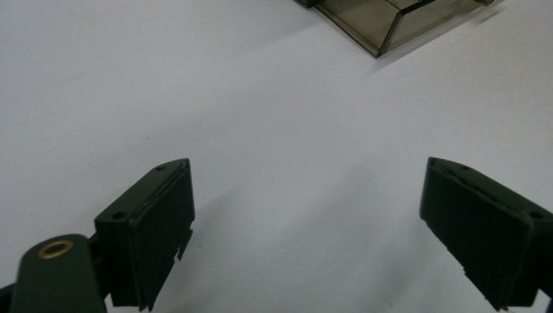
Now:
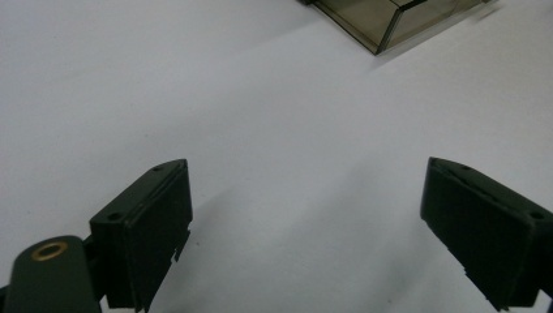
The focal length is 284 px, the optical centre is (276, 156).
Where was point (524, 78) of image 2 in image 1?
[525, 81]
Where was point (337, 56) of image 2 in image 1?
[338, 59]
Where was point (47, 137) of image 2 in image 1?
[51, 139]
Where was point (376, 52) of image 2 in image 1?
[377, 55]
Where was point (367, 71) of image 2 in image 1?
[367, 73]
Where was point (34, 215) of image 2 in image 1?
[38, 217]
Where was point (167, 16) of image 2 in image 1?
[169, 19]
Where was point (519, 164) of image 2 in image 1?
[519, 167]
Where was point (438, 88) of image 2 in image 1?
[439, 90]
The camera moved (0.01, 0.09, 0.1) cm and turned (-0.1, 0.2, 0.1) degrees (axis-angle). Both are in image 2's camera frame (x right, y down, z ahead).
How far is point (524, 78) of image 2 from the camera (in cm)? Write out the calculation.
Match in image 1: (525, 81)
Lens distortion: small
Without the rotation = (525, 81) rotated by (0.1, -0.2, -0.1) degrees = (523, 80)
Disparity in y = 80 − 78 = 2 px, too small to triangulate
Estimated depth ≈ 17.3 cm
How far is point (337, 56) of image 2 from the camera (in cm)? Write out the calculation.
Match in image 1: (338, 59)
Lens distortion: small
Without the rotation = (338, 59) rotated by (0.1, -0.2, -0.1) degrees = (337, 58)
Disparity in y = 58 − 56 = 2 px, too small to triangulate
Estimated depth ≈ 17.2 cm
